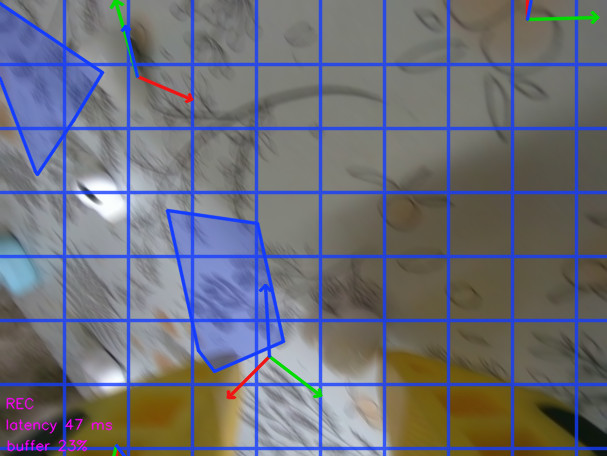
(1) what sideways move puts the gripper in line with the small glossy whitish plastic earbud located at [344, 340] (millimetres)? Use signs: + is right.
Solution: 8
